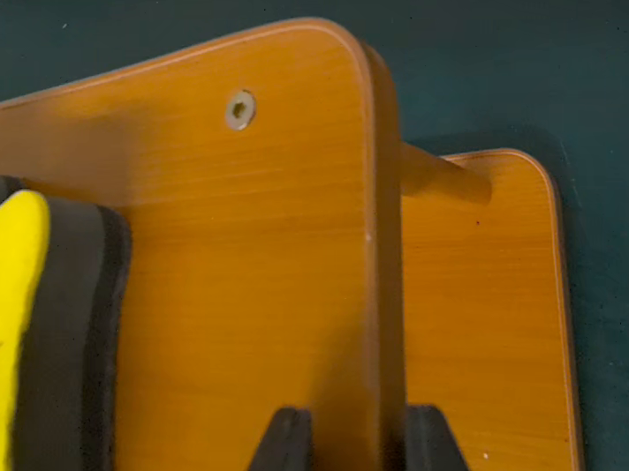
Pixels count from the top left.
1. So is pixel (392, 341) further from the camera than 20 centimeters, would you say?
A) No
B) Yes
A) No
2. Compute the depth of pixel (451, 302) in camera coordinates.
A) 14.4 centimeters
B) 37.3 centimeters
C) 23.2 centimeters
C) 23.2 centimeters
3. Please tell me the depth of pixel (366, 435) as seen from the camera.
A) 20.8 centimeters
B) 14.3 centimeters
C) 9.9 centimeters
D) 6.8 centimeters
C) 9.9 centimeters
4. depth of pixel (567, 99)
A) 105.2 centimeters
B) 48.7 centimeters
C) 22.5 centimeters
C) 22.5 centimeters
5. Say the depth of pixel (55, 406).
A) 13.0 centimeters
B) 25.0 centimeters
A) 13.0 centimeters
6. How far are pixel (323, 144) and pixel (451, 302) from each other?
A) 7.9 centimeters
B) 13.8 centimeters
B) 13.8 centimeters
